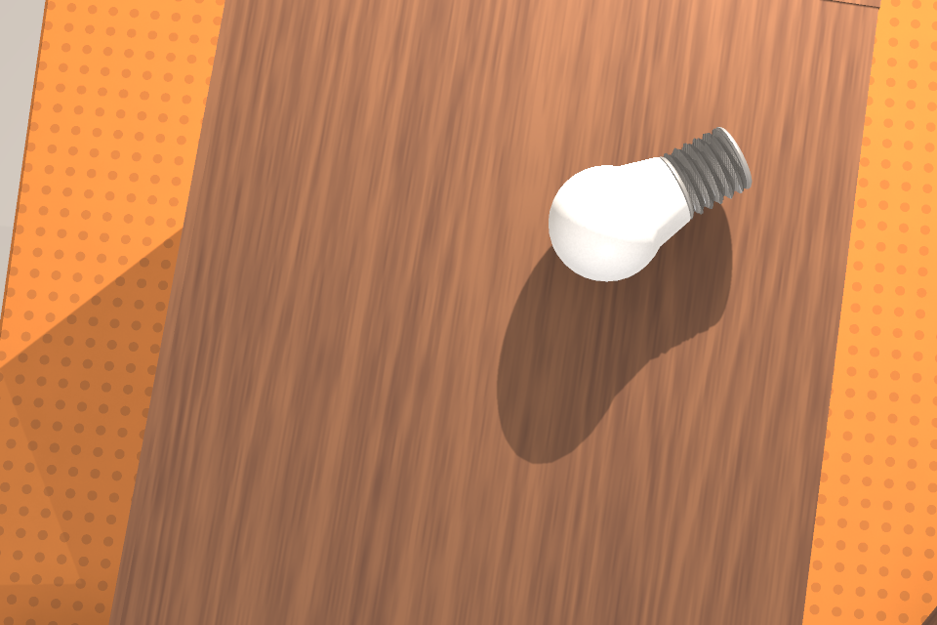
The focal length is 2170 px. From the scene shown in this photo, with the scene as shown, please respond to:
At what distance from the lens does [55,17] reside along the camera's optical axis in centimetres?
114.4

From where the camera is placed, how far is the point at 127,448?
109.8 centimetres

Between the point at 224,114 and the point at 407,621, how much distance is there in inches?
7.87

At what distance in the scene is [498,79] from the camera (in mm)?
811

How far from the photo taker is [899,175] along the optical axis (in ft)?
3.695

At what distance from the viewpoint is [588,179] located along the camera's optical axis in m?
0.767

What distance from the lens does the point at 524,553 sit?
0.776 m

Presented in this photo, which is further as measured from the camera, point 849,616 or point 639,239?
point 849,616

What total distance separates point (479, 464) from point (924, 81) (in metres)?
0.460

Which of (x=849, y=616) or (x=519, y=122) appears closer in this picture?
(x=519, y=122)

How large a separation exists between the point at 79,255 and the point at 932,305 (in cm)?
44.0

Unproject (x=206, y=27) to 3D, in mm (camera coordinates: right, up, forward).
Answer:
(-138, 150, 1143)

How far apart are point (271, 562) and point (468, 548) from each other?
0.231 feet

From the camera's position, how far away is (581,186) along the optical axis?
2.512 ft

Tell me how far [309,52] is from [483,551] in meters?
0.198

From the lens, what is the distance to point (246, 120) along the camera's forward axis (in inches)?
31.82

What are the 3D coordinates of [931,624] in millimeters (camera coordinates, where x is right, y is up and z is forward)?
(224, -151, 1046)

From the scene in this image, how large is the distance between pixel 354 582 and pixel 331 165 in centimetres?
15.4

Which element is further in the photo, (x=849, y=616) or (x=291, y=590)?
(x=849, y=616)

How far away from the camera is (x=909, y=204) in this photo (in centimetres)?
112.3

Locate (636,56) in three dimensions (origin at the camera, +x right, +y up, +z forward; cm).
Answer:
(6.3, 9.6, 81.3)
